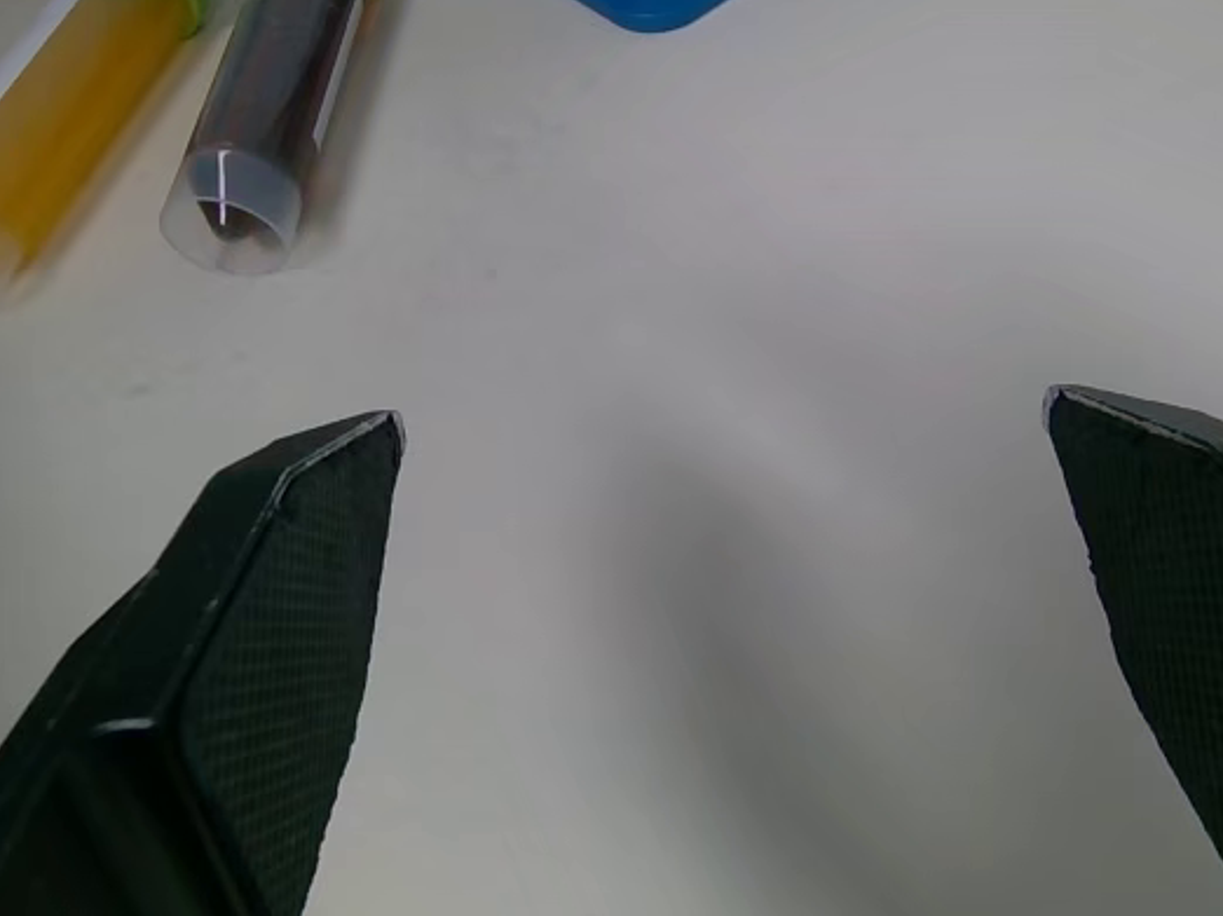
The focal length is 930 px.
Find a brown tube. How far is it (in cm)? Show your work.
Position in the image: (287, 73)
Edge pixels: (220, 59), (337, 101)
Apparent size = √((337 − 220)² + (101 − 59)²) = 124 px
Physical size ≈ 2.9 cm
Depth = focal length × physical size ÷ apparent size = 930 × 2.9 ÷ 124 = 21.8 cm
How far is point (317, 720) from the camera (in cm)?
7.3
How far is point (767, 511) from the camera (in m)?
0.168
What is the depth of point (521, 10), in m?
0.272
